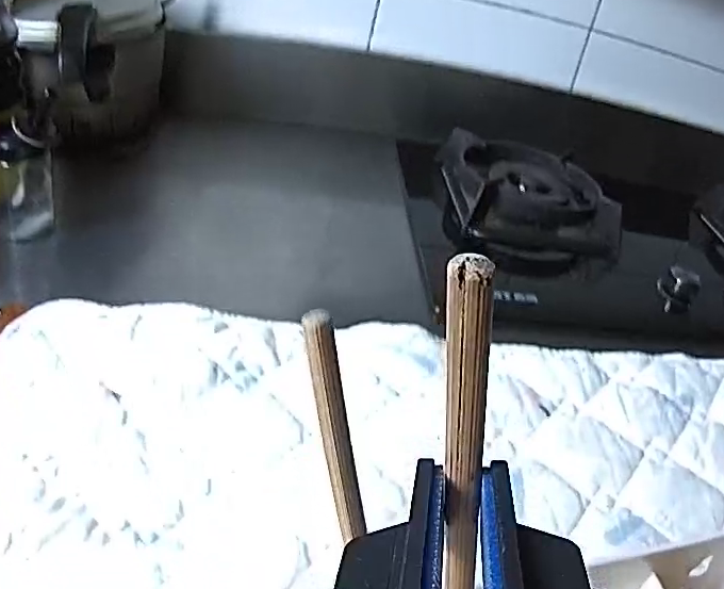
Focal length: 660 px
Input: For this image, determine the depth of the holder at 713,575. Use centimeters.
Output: 24 cm
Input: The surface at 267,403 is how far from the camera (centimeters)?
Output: 45 cm
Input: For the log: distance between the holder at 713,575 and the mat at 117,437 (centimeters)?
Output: 35 cm
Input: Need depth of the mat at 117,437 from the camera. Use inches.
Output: 16 in
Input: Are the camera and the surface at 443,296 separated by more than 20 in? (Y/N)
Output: Y
